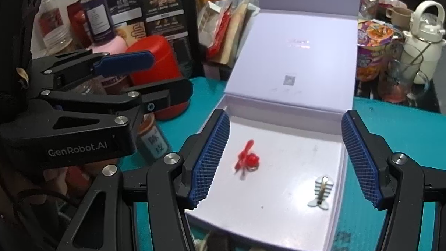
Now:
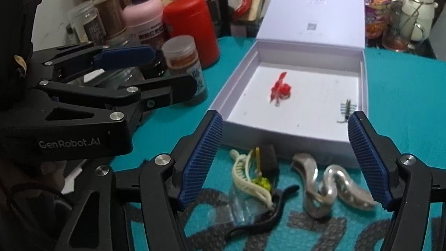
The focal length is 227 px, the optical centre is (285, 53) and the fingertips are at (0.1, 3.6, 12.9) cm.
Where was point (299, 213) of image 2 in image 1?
out of view
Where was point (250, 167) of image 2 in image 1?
out of view
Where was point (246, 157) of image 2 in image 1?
[201, 242]
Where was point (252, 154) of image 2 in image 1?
[206, 241]
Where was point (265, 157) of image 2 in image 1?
[218, 250]
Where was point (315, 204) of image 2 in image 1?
out of view
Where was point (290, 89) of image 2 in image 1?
[258, 160]
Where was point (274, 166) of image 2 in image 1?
out of view
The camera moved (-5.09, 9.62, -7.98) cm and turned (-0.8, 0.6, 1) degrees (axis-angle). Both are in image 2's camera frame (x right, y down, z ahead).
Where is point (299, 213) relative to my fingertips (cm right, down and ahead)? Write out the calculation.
Match in image 1: out of view, so can't triangulate
Depth by eye ≈ 22.3 cm
Right of the camera ≈ 1.7 cm
Down from the camera ≈ 19.2 cm
From the fingertips = (right, down, depth) - fingertips = (1.7, 19.2, 22.3) - (0.1, 3.6, 12.9) = (1.6, 15.6, 9.4) cm
Between the fingers? no
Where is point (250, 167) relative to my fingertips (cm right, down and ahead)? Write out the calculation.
Match in image 1: out of view, so can't triangulate
Depth by eye ≈ 26.7 cm
Right of the camera ≈ -4.7 cm
Down from the camera ≈ 14.9 cm
From the fingertips = (right, down, depth) - fingertips = (-4.7, 14.9, 26.7) - (0.1, 3.6, 12.9) = (-4.8, 11.3, 13.8) cm
Between the fingers? no
